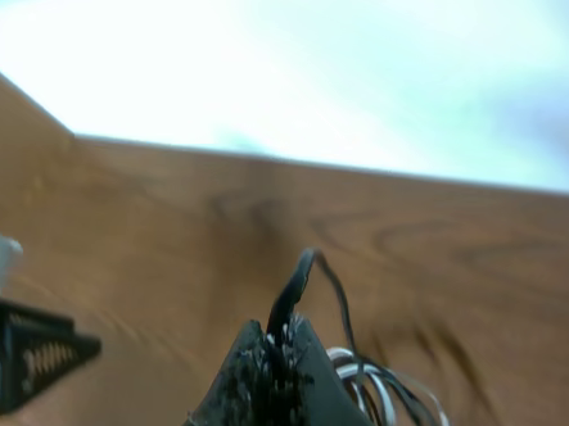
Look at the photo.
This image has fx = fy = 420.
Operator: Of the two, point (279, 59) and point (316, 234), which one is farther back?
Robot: Depth comparison of point (279, 59) and point (316, 234): the farther is point (316, 234).
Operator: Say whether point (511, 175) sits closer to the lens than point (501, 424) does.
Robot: No
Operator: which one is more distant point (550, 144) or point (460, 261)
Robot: Comparing point (460, 261) and point (550, 144), the more distant object is point (460, 261).
